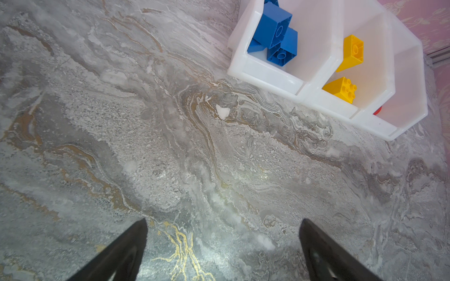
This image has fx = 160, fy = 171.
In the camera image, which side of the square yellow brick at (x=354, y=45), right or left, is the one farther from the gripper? right
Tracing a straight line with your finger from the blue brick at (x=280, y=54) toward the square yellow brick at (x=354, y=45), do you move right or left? right
